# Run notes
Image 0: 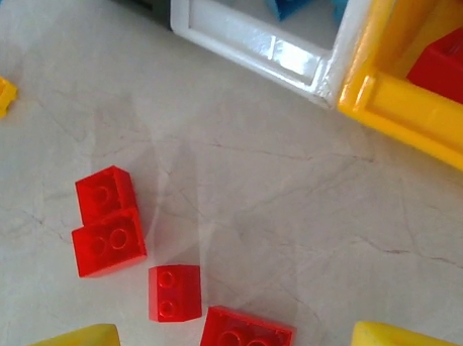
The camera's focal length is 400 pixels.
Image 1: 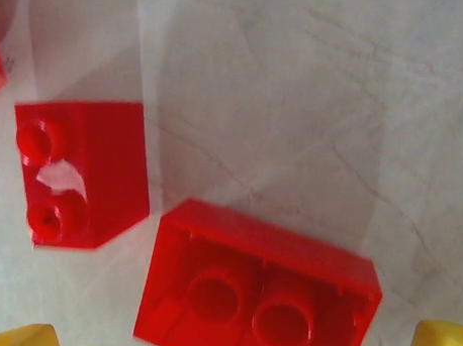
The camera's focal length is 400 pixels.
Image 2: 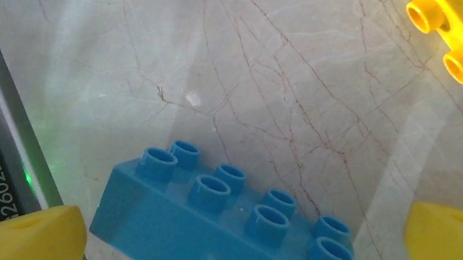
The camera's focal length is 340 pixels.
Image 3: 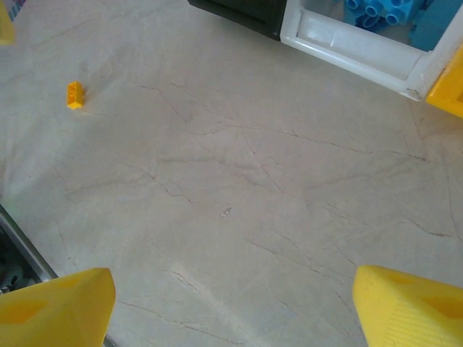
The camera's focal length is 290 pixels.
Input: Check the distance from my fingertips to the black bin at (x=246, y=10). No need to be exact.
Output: 24cm
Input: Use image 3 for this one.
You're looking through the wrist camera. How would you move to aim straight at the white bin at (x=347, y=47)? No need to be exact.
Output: right: 8cm, up: 7cm
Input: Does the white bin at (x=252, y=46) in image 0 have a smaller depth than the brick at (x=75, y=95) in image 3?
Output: yes
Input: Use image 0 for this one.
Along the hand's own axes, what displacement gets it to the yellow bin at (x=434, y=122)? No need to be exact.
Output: right: 10cm, up: 2cm, forward: 12cm
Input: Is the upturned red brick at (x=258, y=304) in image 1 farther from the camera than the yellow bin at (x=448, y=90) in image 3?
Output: no
